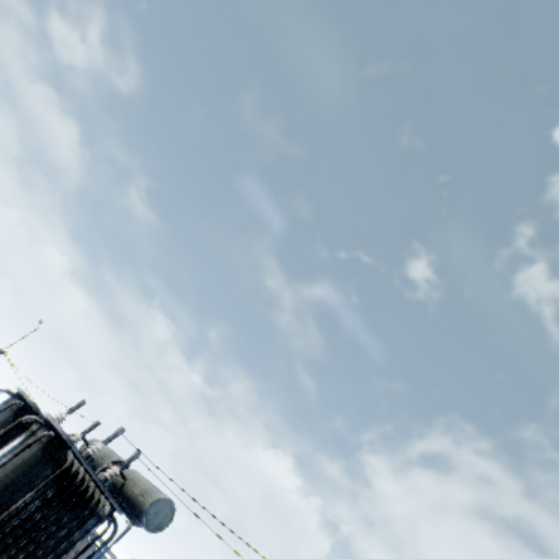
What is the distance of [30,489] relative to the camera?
8.47 m

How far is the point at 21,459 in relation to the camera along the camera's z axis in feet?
27.9

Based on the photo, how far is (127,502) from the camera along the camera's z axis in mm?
10323

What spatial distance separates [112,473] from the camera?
9.86 metres

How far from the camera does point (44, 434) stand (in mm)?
8564

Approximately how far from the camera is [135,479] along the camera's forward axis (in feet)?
35.5

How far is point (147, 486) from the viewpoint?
34.4ft
